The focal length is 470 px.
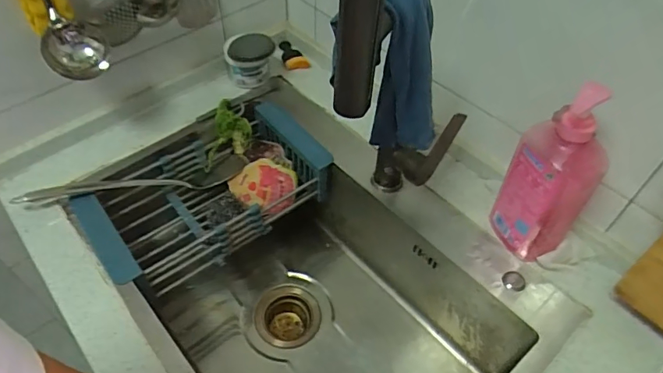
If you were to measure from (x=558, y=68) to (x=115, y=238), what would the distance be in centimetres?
69.2

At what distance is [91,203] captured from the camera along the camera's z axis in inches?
28.16

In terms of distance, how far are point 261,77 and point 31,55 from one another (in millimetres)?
379

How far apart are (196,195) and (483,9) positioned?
543 mm

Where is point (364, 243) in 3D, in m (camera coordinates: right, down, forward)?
(0.060, 0.104, 0.867)

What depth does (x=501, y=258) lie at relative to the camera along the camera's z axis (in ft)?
2.190

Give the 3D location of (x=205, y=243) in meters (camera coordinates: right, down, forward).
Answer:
(-0.195, 0.089, 0.730)

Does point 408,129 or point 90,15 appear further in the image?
point 90,15

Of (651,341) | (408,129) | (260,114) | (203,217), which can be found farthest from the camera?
(260,114)

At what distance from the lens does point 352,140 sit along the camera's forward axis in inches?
33.83

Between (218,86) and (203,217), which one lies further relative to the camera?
(218,86)

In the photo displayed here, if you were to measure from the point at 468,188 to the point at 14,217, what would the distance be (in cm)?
68.6

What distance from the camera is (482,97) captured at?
0.756 meters

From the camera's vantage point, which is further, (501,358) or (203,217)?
(203,217)

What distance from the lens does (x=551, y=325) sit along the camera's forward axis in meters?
0.607

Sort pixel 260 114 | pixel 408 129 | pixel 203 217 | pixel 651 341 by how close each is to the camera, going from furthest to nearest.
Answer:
pixel 260 114 > pixel 203 217 > pixel 651 341 > pixel 408 129

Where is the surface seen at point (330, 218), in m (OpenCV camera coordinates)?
(-0.003, 0.059, 0.885)

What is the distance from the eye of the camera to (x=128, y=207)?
0.807 m

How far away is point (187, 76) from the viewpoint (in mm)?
853

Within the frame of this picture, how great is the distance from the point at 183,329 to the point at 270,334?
7.81 inches

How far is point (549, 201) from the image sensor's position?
0.571m

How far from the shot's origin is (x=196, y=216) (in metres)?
0.791

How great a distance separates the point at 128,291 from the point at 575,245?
599 mm
